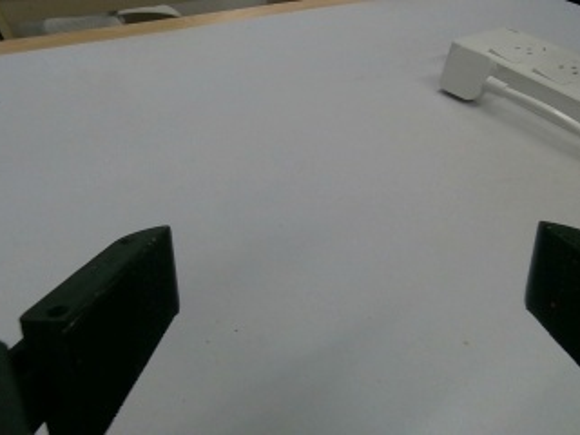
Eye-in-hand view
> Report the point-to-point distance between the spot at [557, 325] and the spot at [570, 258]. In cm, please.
1.5
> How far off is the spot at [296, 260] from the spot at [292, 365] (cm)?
5.5
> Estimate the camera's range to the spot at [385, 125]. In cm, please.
28.9
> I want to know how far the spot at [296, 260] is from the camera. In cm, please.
19.9
